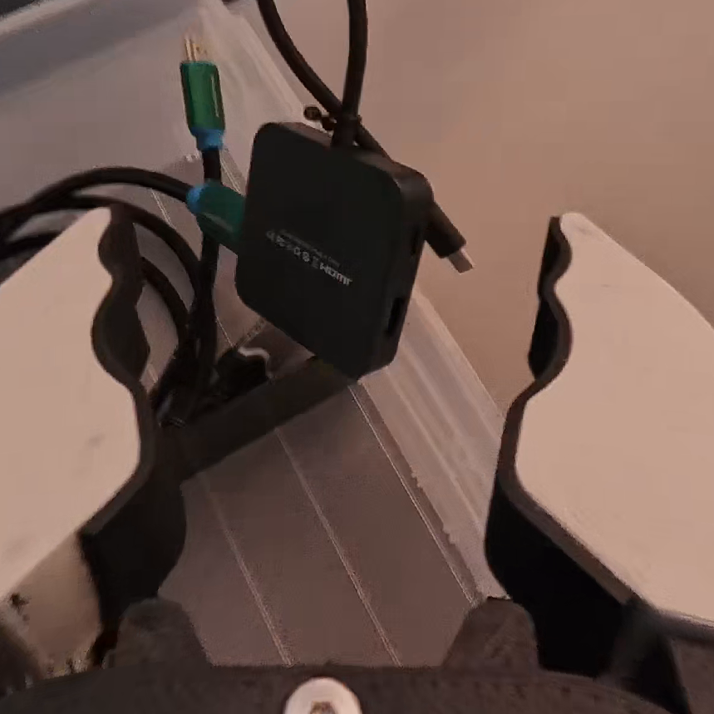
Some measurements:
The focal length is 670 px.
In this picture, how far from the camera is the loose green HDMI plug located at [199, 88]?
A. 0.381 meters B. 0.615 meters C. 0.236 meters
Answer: C
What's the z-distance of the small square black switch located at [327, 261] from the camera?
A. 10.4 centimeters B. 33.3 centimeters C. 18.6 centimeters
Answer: C
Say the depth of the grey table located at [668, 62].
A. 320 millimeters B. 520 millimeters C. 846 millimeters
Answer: A
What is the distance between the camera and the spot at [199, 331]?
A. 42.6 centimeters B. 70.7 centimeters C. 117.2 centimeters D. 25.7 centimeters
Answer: D
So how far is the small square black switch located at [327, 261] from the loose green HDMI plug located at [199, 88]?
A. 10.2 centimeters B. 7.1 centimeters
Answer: A
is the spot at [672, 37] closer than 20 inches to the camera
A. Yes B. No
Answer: A
